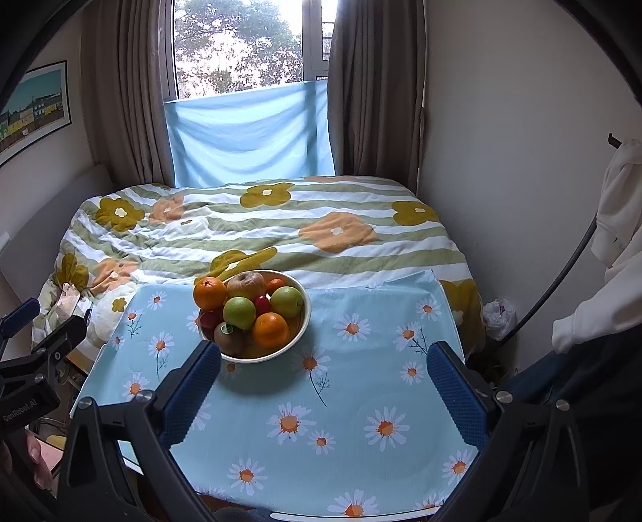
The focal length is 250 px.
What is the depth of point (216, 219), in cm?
103.0
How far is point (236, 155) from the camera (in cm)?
144.0
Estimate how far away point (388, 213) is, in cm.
104.9
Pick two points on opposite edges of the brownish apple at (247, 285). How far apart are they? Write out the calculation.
Physical size ≈ 7.2 cm
Opposite edges: (225, 287), (266, 284)
Size in the image = sqrt((266 - 225)^2 + (287 - 284)^2) = 41 px
